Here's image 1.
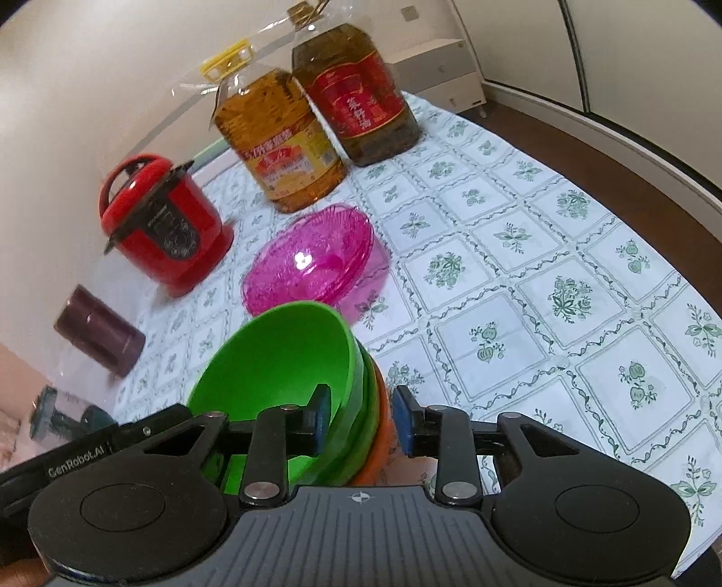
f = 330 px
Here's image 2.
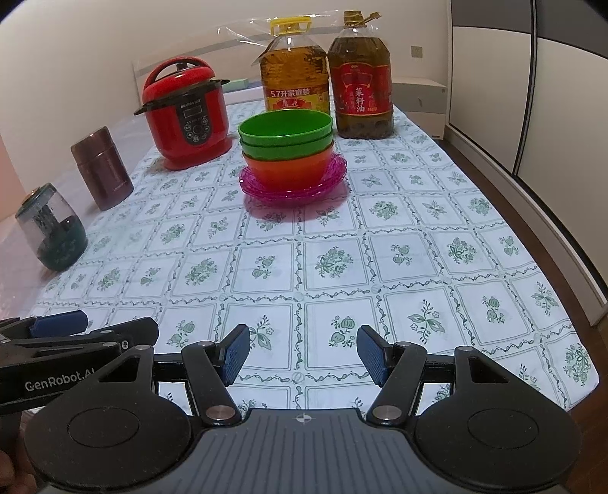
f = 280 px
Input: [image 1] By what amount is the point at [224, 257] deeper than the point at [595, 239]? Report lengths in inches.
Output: 14.2
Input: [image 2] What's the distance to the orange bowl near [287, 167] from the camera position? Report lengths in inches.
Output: 15.5
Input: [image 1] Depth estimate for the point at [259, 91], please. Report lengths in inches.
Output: 18.1
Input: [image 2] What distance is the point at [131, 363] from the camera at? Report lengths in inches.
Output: 2.9
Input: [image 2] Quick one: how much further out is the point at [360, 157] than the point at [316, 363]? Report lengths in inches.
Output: 12.6
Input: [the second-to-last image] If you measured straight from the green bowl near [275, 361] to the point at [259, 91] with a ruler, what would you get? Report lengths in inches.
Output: 19.0
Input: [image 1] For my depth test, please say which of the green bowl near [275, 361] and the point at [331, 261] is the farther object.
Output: point at [331, 261]
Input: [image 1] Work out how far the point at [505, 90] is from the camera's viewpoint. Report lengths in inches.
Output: 56.9
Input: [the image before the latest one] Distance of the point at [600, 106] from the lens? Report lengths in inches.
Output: 35.8
